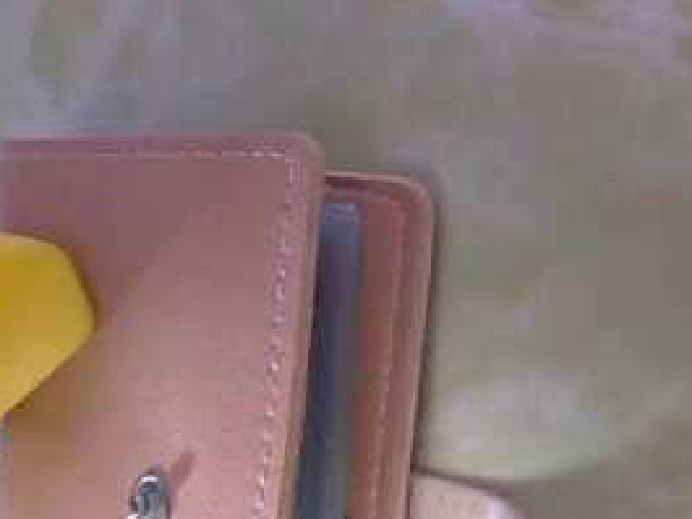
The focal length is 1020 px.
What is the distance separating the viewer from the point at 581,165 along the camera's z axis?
5.04 inches

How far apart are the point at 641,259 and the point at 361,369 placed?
4.4cm

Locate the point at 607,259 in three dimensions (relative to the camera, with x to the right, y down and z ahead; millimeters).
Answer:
(33, 0, 126)

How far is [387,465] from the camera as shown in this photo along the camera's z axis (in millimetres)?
145

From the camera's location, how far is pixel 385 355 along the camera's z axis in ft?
0.472

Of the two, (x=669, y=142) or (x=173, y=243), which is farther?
(x=173, y=243)

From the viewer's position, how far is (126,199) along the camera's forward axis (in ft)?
0.517

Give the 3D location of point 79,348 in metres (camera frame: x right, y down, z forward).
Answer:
(-0.040, 0.014, 0.164)

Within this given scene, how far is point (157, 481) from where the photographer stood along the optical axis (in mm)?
153

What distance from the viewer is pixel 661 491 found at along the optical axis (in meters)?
0.123

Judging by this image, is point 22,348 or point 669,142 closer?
point 669,142

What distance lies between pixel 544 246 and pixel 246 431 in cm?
4.8

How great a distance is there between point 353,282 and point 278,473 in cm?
2.8

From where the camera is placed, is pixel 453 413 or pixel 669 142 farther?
pixel 453 413

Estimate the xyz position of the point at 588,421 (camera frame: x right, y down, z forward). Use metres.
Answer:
(0.031, 0.021, 0.129)

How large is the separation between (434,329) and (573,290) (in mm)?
22

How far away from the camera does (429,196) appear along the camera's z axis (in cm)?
14.2

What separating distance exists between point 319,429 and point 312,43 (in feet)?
0.185

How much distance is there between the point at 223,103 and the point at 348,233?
33 mm

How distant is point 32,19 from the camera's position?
19.0cm

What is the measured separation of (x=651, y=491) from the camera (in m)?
0.124
